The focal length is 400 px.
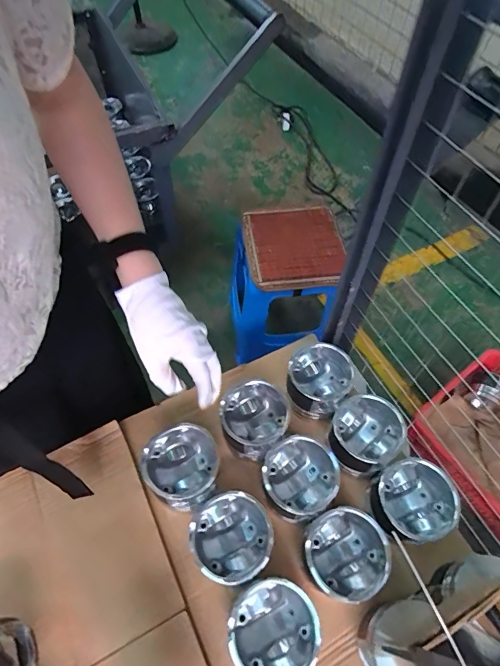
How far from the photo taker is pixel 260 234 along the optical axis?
1.157m

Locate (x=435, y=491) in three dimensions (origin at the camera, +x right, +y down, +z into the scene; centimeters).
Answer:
(28.4, 24.3, 60.8)

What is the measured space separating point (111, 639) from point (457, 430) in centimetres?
119.0

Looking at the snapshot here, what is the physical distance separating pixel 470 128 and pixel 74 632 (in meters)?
0.865

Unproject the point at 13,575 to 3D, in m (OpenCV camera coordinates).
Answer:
(-0.355, 0.364, 0.595)

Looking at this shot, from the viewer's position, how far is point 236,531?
1.959ft

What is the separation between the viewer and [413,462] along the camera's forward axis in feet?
1.948

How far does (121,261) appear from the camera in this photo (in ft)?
1.387

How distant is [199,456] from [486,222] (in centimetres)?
175.4

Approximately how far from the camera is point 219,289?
1.710 metres

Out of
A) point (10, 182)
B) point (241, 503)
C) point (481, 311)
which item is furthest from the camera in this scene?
point (481, 311)

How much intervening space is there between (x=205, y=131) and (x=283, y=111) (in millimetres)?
472

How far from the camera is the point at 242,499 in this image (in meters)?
0.582

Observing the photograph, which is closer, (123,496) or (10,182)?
(10,182)

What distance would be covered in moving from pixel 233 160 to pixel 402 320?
4.023ft

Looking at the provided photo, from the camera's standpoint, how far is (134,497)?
64.5 cm

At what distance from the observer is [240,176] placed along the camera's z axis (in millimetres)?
2067

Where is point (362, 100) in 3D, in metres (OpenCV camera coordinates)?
(0.671, -1.387, 2.369)

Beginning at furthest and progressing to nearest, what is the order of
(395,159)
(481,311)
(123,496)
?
(481,311), (123,496), (395,159)

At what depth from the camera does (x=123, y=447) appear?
2.223 ft

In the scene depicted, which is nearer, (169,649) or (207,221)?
(169,649)

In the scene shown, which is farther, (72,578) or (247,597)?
(72,578)

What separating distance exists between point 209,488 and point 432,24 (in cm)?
63.6
